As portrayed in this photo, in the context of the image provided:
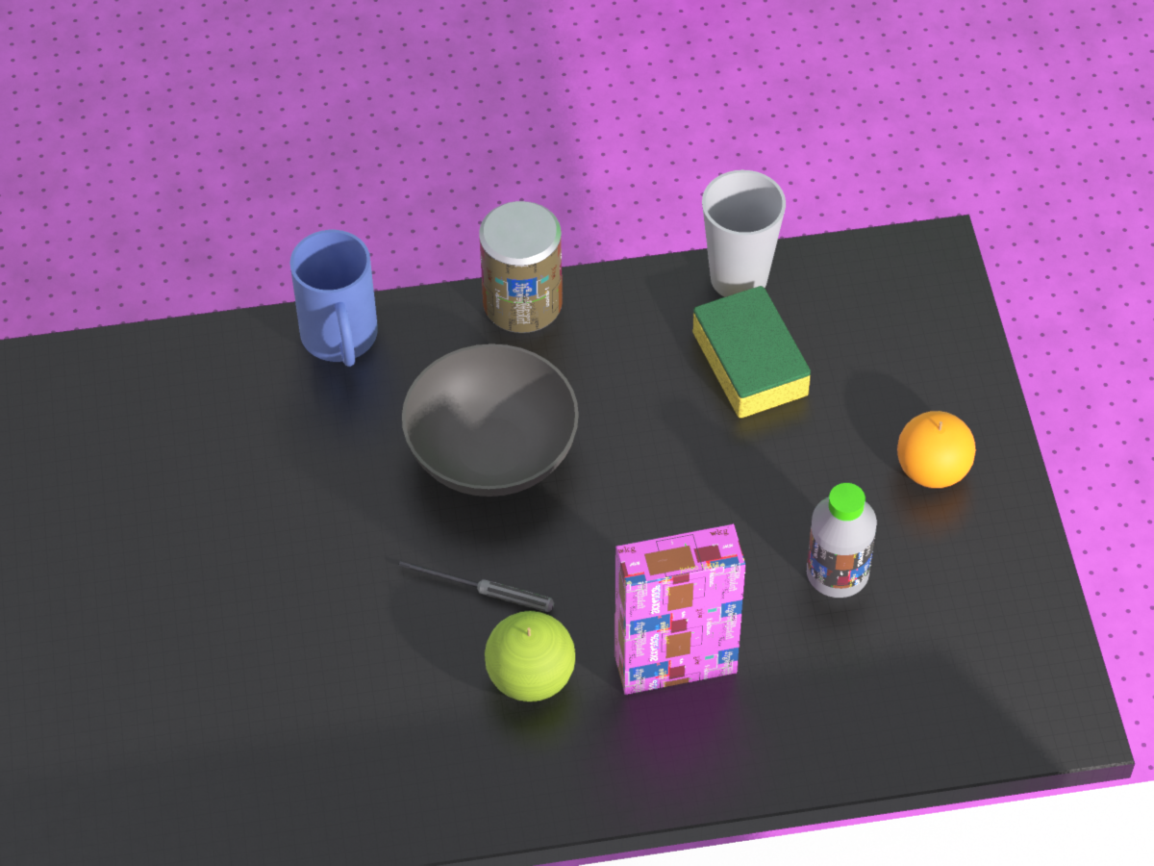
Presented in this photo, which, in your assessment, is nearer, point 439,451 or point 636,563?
point 636,563

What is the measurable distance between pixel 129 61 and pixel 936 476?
160.7cm

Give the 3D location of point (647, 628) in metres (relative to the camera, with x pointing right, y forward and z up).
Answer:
(0.058, 2.369, -0.161)

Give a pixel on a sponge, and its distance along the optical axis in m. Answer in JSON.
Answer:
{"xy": [751, 351], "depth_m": 2.611}

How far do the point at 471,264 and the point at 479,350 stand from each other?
3.195ft

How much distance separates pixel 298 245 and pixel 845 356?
1.678 feet

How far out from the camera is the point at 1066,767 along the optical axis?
241.0 centimetres

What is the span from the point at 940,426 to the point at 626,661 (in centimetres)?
35.9

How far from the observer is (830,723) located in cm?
243.6

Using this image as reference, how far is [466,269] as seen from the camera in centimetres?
355.7

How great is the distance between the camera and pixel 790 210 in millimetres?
3607

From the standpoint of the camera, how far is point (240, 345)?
2664 millimetres

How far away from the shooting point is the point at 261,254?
357.3cm

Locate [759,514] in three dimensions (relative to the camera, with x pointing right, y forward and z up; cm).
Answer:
(16.2, 255.5, -7.2)

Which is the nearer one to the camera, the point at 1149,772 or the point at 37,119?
the point at 1149,772

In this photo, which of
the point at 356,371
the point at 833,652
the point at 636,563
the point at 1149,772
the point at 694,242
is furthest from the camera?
the point at 694,242

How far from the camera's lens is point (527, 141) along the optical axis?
3.673 metres

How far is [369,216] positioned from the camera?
360.6 cm

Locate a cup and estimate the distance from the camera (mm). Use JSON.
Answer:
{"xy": [741, 229], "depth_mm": 2689}
